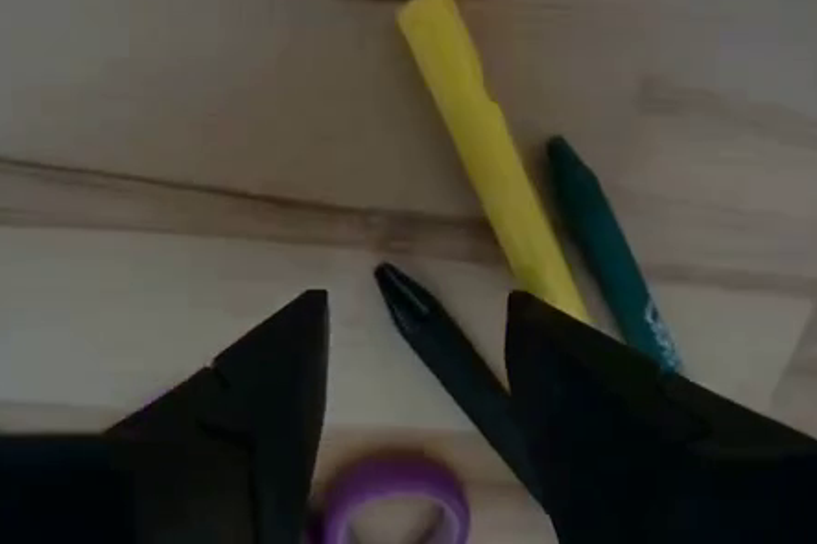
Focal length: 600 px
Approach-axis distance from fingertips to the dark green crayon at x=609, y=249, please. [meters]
0.005 m

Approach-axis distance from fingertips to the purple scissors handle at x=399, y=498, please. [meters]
0.015 m

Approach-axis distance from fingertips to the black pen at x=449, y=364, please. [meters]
0.007 m

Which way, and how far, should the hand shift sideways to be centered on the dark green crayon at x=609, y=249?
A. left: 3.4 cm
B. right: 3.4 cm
B

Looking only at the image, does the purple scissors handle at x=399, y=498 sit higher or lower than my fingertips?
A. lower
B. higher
A

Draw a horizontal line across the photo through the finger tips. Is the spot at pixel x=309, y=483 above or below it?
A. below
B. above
A

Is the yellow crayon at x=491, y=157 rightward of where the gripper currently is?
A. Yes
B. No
A

